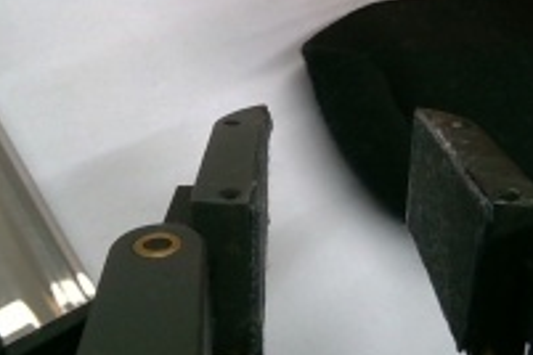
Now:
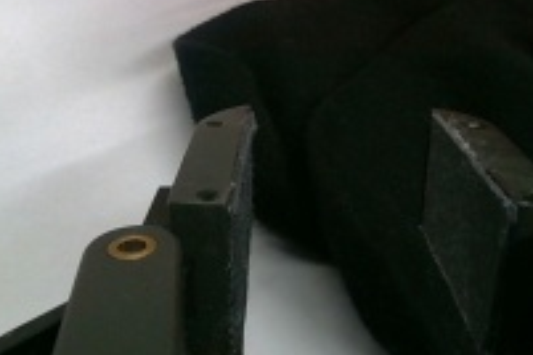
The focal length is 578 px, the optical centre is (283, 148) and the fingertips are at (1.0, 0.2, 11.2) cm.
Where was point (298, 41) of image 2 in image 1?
[418, 41]
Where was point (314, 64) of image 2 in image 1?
[431, 63]
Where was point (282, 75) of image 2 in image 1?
[404, 75]
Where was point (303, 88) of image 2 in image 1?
[428, 87]
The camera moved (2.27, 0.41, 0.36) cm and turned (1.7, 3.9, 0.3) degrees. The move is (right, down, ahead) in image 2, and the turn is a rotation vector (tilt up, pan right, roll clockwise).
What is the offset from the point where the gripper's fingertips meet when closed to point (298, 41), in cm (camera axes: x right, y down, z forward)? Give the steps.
In image 1: (418, 41)
Lens distortion: small
Without the rotation = (418, 41) rotated by (-1.7, -3.9, -0.3) degrees = (376, 59)
Shift in x = 376 − 298 = 78 px
Pixels from centre = 376 − 283 = 93 px
Depth = (focal length × move right − pixels from centre × move ahead) / shift = (578 × 2.27 − 93 × 0.36) / 78 = (1312.06 − 33.48) / 78 = 1278.58 / 78 = 16.4 cm
Right of the camera = (x − centre x) × depth / focal length = (298 − 283) × 16.4 / 578 = 0.4 cm
Down from the camera = (y − centre y) × depth / focal length = (41 − 148) × 16.4 / 578 = -3.0 cm
Offset = (right, down, depth) − fingertips = (0.4, -3.0, 16.4) − (1.0, 0.2, 11.2) = (-0.6, -3.2, 5.2) cm
Between the fingers? no
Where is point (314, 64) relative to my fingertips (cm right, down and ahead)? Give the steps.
In image 1: (431, 63)
Lens distortion: small
Without the rotation = (431, 63) rotated by (-1.7, -3.9, -0.3) degrees = (389, 81)
Shift in x = 389 − 314 = 75 px
Pixels from centre = 389 − 283 = 106 px
Depth = (focal length × move right − pixels from centre × move ahead) / shift = (578 × 2.27 − 106 × 0.36) / 75 = (1312.06 − 38.16) / 75 = 1273.9 / 75 = 17.0 cm
Right of the camera = (x − centre x) × depth / focal length = (314 − 283) × 17.0 / 578 = 0.9 cm
Down from the camera = (y − centre y) × depth / focal length = (64 − 148) × 17.0 / 578 = -2.5 cm
Offset = (right, down, depth) − fingertips = (0.9, -2.5, 17.0) − (1.0, 0.2, 11.2) = (-0.1, -2.7, 5.8) cm
Between the fingers? no
